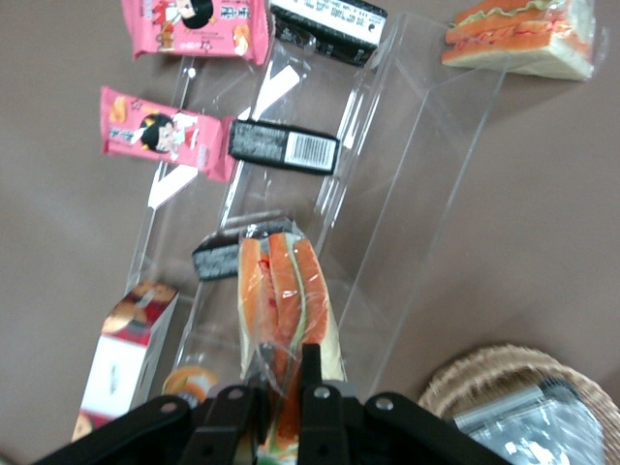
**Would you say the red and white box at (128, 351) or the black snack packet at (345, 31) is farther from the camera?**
red and white box

